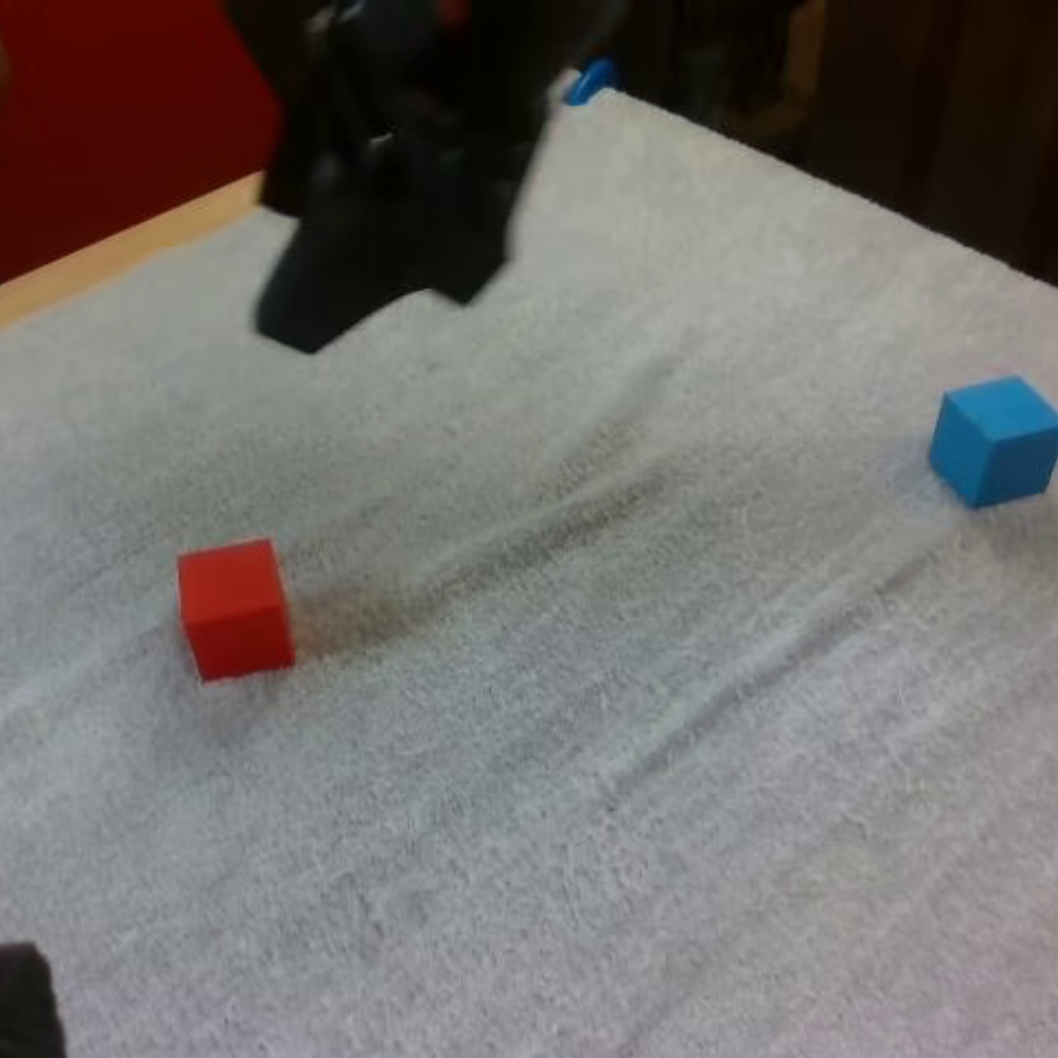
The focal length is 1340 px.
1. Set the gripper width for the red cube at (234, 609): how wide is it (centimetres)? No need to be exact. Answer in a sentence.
A grasp on the red cube at (234, 609) requires a jaw opening of about 4 centimetres.
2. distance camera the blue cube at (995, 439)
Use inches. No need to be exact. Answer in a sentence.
The depth of the blue cube at (995, 439) is 23 inches.
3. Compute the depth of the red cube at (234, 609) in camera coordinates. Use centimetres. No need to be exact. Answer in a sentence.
The range from the camera to the red cube at (234, 609) is 51 centimetres.
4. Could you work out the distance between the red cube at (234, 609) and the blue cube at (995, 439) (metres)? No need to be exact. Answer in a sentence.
Measured point to point, the red cube at (234, 609) and the blue cube at (995, 439) are 0.33 metres apart.
